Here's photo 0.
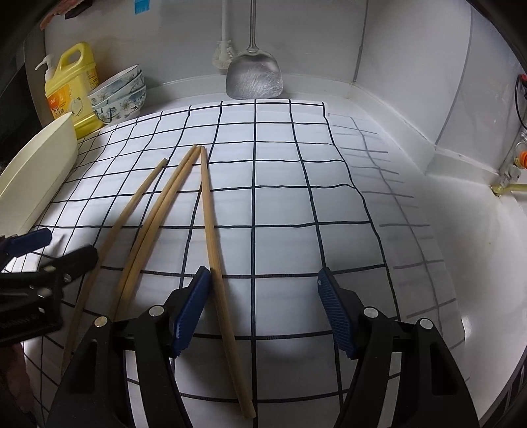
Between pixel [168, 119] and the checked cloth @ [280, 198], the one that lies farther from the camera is pixel [168, 119].
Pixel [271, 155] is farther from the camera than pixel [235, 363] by 4 inches.
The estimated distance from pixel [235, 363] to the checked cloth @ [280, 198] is 5 inches.
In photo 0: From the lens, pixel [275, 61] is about 10 inches away.
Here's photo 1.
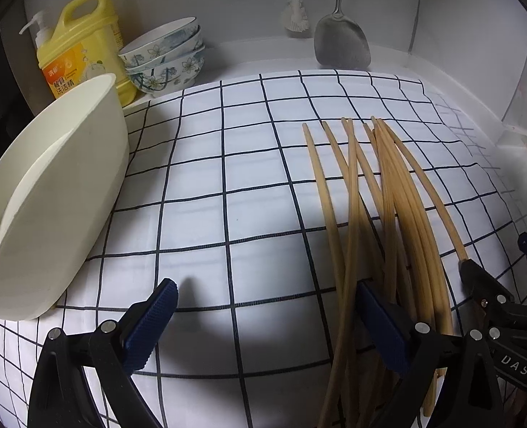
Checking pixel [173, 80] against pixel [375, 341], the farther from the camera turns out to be pixel [173, 80].
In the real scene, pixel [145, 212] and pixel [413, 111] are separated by 12 inches, point to point.
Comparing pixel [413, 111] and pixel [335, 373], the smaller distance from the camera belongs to pixel [335, 373].
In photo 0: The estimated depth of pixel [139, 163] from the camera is 8 inches.
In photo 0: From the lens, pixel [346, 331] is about 3 inches away.
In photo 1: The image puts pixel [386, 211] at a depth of 5 inches.
